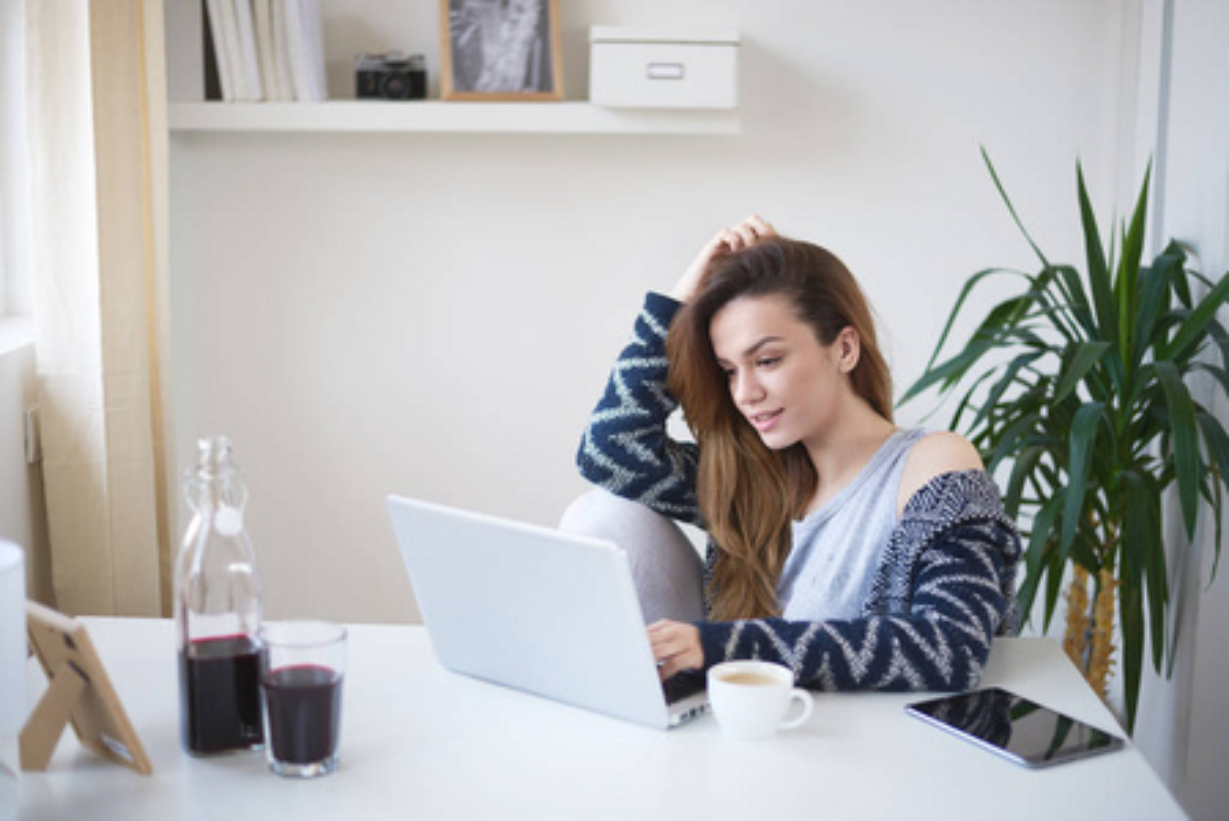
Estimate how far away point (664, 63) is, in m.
3.082
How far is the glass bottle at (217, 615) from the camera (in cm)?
135.4
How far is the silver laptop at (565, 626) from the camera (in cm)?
147.6
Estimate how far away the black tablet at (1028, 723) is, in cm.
143.4
